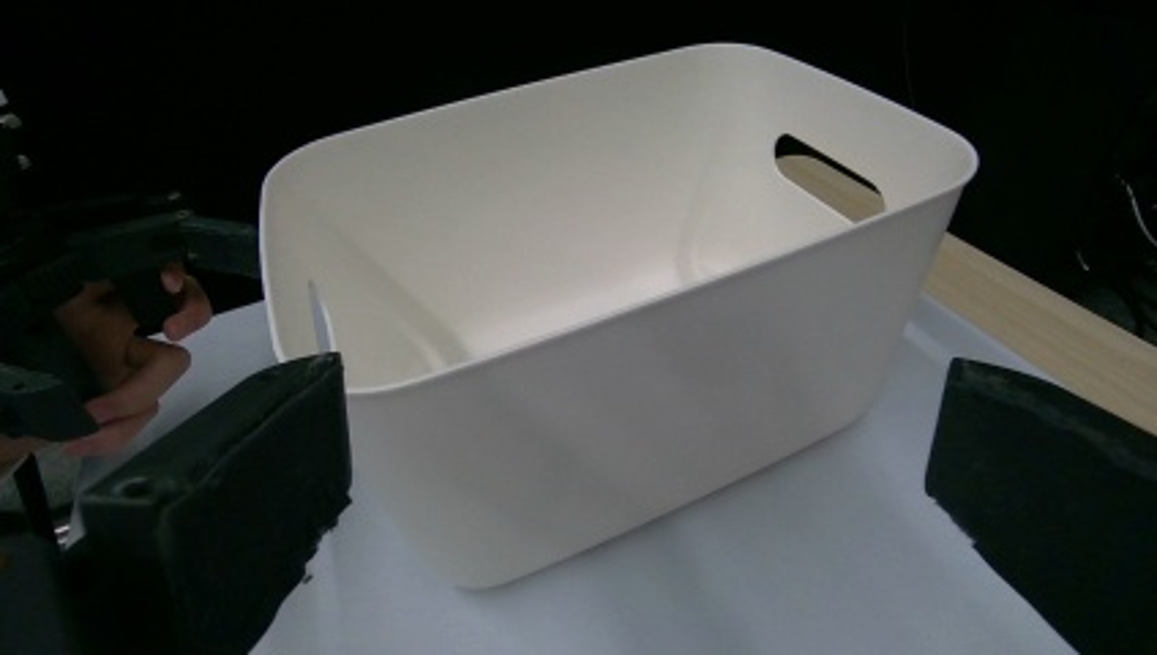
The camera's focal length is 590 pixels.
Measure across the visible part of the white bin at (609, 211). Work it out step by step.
Real size ~ 22.2 cm
Edges: (576, 74), (693, 497)
Apparent size = sqrt((693 - 576)**2 + (497 - 74)**2) = 439 px
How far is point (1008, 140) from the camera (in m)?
1.056
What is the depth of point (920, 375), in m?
0.325
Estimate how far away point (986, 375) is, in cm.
7.1
